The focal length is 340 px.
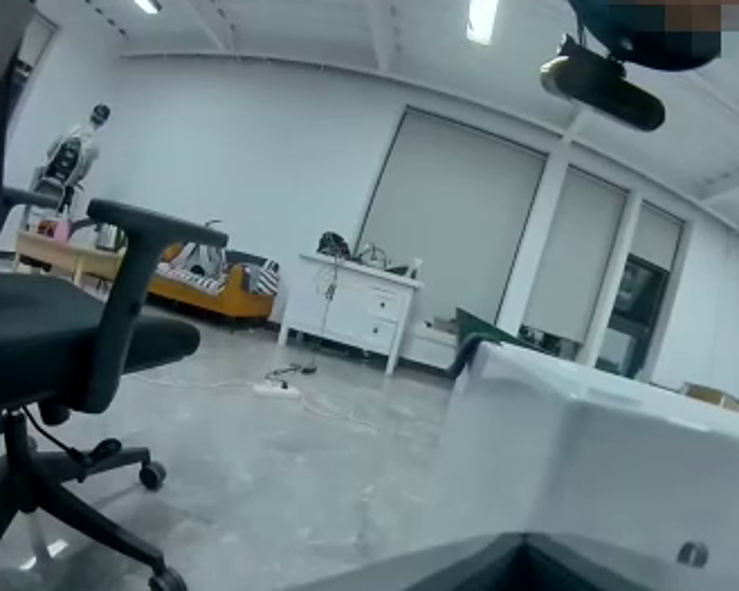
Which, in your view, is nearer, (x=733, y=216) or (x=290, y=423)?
(x=290, y=423)

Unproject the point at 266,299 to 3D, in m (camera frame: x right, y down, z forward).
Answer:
(-0.890, 0.026, 3.115)

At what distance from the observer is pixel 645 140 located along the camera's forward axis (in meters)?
2.40

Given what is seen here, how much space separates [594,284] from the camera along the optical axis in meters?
2.90

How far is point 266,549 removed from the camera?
64.8cm

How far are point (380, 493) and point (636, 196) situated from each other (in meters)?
3.65

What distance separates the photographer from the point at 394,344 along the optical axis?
2.66m

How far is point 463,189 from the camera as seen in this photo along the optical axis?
320.0cm

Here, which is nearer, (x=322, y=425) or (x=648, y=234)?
(x=322, y=425)

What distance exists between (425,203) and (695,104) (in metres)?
2.48

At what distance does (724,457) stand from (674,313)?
367.7 cm

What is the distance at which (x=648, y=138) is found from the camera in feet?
7.71

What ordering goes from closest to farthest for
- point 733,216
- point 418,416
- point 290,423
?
1. point 290,423
2. point 418,416
3. point 733,216

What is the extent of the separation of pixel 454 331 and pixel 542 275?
103.7 cm

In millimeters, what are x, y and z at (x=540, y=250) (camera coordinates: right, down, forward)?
(1571, -485, 2964)

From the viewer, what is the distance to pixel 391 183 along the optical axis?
3328 millimetres

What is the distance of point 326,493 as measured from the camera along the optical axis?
2.961 feet

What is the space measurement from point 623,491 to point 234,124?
420.9 cm

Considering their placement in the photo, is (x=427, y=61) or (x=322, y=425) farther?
(x=427, y=61)

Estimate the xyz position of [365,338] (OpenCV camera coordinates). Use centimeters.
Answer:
(-4.1, 32.5, 269.4)

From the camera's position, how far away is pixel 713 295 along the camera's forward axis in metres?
2.43

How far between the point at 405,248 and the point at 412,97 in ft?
4.96

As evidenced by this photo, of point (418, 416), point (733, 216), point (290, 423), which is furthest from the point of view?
point (733, 216)
